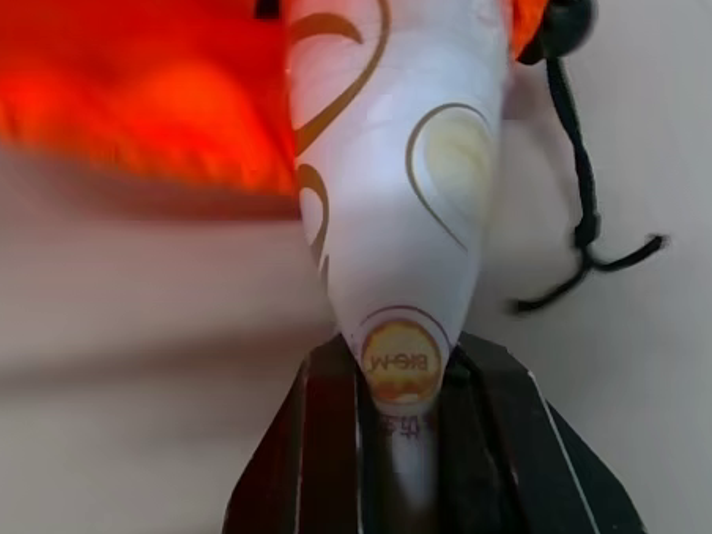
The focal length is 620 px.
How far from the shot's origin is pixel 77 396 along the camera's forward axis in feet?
0.341

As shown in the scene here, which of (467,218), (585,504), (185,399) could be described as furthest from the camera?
(185,399)

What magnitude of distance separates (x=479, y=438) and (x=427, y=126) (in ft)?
0.131

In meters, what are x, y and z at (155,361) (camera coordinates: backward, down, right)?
(-0.109, 0.017, -0.036)

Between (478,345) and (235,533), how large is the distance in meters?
0.038

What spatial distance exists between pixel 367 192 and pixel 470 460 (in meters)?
0.034

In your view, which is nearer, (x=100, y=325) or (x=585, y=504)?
(x=585, y=504)

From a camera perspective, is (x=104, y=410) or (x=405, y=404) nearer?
(x=405, y=404)

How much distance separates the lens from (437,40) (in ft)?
0.289

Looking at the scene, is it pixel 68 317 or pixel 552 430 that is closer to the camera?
pixel 552 430

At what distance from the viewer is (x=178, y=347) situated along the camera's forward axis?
0.110 metres

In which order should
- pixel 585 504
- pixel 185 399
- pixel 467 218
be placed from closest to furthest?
pixel 585 504 < pixel 467 218 < pixel 185 399

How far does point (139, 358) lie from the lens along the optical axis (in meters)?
0.109

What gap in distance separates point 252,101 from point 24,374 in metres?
0.064

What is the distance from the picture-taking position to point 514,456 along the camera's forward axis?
0.205ft

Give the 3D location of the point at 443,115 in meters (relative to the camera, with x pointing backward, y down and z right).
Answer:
(-0.083, -0.020, 0.011)

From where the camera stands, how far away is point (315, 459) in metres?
0.062

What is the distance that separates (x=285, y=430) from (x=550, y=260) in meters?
0.092

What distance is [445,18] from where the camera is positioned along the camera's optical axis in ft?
0.296

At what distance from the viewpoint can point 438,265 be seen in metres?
0.076

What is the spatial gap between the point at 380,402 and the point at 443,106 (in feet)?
0.132

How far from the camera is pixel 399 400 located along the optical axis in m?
0.071

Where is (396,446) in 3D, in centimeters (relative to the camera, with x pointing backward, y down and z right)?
(-7.0, 2.0, 0.5)
